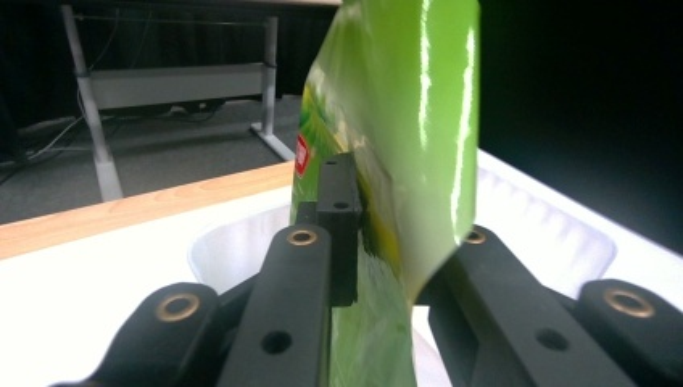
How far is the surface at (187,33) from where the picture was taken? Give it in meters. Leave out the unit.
1.700
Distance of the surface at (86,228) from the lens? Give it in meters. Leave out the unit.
0.300
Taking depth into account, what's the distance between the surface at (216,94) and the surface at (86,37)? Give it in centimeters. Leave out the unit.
53.3
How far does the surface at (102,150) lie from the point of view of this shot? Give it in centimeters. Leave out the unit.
138.3
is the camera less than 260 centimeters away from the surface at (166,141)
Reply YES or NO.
YES.
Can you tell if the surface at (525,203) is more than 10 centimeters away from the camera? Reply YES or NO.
YES.
